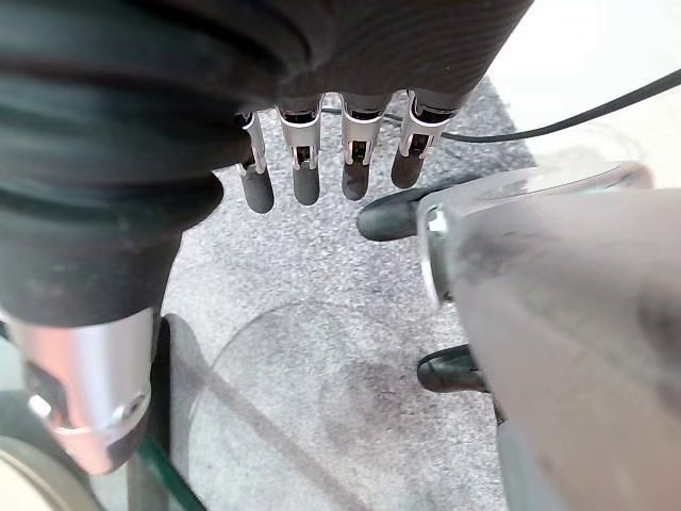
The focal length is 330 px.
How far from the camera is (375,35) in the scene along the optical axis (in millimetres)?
59

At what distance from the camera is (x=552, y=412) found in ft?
0.30

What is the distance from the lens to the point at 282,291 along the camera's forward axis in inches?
24.40

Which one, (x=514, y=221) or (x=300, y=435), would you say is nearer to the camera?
(x=514, y=221)

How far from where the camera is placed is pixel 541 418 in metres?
0.10

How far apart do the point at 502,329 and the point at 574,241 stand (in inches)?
1.44

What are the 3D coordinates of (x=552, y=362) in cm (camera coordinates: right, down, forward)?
(6.2, 2.4, 9.4)

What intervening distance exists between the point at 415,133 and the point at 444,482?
681mm

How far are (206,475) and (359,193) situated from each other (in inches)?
33.81

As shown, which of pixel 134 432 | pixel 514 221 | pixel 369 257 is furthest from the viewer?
pixel 369 257

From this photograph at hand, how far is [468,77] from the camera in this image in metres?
0.08

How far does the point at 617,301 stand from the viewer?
0.291ft

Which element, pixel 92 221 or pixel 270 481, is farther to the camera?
pixel 270 481

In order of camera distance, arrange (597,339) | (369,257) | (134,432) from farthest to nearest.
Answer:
1. (369,257)
2. (597,339)
3. (134,432)

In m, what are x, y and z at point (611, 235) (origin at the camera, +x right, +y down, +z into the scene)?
(0.090, -0.012, 0.108)

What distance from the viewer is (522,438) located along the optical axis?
0.10m

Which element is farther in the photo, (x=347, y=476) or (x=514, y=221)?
(x=347, y=476)

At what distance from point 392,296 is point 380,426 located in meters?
0.26

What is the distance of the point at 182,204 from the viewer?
5.0 centimetres

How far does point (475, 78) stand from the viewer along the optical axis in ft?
0.27

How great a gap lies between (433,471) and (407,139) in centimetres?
65.8

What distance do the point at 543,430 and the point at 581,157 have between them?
0.50m

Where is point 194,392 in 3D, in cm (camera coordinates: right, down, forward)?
(-28.8, 25.8, 74.4)
